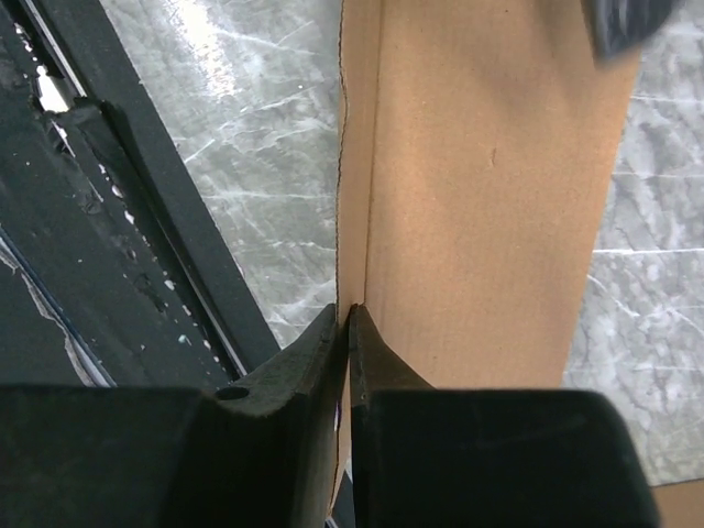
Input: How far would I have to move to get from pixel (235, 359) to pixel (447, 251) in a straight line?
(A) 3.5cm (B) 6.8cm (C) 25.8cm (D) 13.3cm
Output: (D) 13.3cm
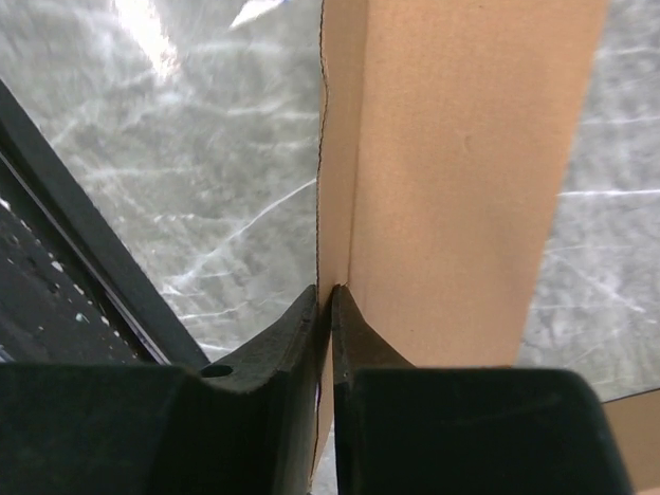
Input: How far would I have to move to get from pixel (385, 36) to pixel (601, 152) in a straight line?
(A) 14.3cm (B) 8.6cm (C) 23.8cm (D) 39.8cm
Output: (A) 14.3cm
